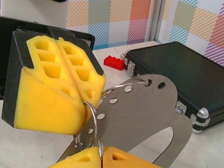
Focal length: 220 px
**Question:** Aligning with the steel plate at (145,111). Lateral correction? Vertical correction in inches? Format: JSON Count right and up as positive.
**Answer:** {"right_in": 0.9, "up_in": 0.3}

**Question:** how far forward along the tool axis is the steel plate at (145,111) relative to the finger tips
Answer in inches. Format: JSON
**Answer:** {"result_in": 1.1}

